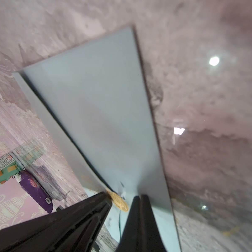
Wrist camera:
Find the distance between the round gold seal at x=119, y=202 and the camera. about 0.128 m
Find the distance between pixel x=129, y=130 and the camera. about 0.070 m
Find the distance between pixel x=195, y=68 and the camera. about 0.039 m
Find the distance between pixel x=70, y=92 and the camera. about 0.085 m
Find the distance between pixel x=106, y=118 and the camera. about 0.077 m
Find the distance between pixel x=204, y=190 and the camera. about 0.060 m
